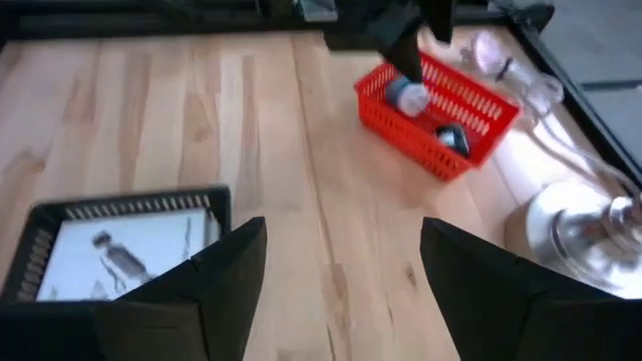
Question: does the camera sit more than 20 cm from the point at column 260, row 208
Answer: yes

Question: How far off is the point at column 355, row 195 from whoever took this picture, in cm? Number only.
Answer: 34.5

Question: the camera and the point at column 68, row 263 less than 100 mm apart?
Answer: no

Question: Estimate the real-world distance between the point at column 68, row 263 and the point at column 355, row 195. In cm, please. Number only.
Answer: 25.5

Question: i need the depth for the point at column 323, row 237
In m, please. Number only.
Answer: 0.318

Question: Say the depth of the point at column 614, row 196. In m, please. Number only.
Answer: 0.365

